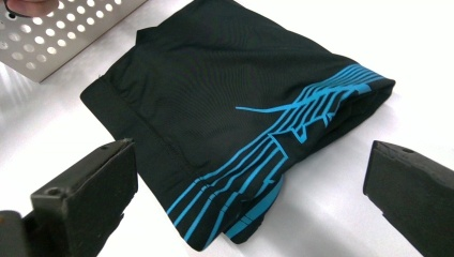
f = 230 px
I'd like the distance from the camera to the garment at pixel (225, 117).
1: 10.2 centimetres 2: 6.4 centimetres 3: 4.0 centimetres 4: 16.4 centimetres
4
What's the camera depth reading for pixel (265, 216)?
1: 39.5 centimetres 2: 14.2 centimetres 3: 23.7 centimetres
2
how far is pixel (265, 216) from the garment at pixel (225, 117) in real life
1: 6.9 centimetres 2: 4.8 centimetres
1
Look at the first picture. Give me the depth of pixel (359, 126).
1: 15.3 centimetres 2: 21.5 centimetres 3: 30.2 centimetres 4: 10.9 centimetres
1
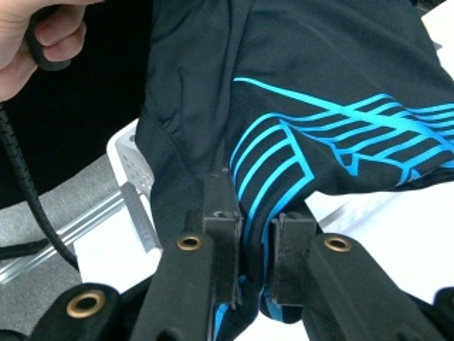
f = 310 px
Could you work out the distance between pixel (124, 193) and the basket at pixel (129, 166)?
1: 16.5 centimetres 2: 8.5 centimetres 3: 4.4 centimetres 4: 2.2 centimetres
3
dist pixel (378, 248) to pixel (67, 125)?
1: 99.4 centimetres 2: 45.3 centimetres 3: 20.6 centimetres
1
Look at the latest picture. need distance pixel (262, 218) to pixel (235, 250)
1.2 centimetres
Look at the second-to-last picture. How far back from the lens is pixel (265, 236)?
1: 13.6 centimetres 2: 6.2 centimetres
1
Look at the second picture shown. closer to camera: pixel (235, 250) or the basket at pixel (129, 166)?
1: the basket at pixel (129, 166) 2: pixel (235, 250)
2
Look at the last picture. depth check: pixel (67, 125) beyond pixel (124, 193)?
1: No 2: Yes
2
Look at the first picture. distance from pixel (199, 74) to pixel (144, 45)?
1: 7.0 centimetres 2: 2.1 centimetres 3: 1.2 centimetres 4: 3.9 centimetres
1
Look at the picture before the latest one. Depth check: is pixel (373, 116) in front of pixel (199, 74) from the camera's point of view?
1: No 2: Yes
2
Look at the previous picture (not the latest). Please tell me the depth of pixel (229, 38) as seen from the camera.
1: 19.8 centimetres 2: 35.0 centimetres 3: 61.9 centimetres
1
